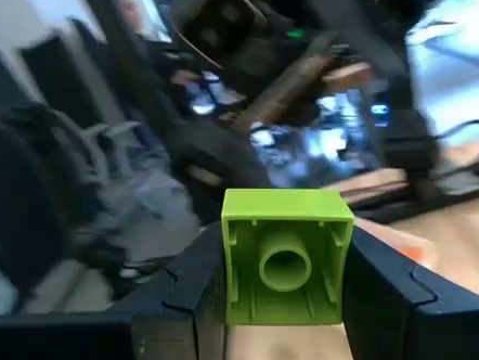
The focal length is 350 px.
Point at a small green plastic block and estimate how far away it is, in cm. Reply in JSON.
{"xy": [286, 226], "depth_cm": 8.9}
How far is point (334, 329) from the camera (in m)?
0.479
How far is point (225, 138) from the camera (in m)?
0.231
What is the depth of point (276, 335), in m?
0.505
